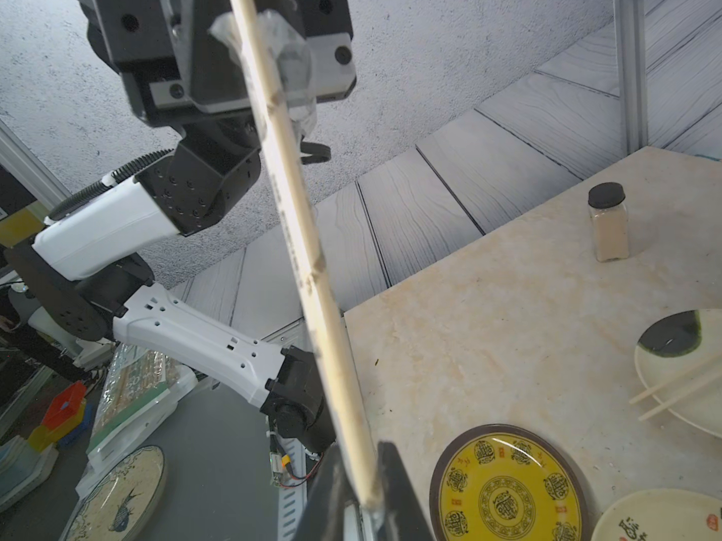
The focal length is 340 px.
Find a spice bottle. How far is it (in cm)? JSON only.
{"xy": [606, 196], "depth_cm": 47.1}
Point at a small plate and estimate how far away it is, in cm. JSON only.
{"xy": [664, 512], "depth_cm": 29.2}
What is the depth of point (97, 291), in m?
0.36
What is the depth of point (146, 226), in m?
0.31
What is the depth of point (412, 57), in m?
0.58
